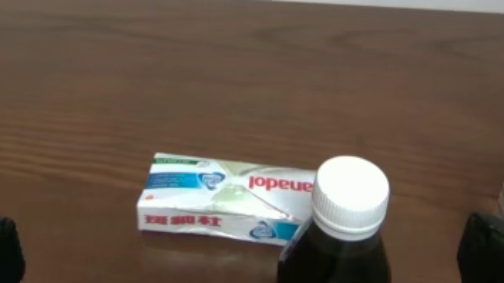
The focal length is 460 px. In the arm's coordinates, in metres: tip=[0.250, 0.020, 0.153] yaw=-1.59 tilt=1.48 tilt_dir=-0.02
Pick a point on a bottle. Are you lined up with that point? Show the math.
Bottle: pixel (332, 266)
Going straight down, the gripper lands: below the picture
Offset right in the picture ≈ 0.045 m
Offset up in the picture ≈ 0.059 m
Picture right, in the arm's axes = (cos(yaw), sin(yaw)) = (cos(-1.59), sin(-1.59)) = (-0.019, -1.000)
Picture up, in the arm's axes = (-sin(yaw), cos(yaw)) = (1.000, -0.019)
Move = offset right · picture right + offset up · picture up = 0.045 · (-0.019, -1.000) + 0.059 · (1.000, -0.019) = (0.058, -0.046) m
Goal = tip + move = (0.250, 0.020) + (0.058, -0.046) = (0.308, -0.026) m
Distance to move = √(0.058² + (-0.046)²) = 0.074 m
Lined up (within 0.02 m)? 0.074 ≥ 0.02, so no
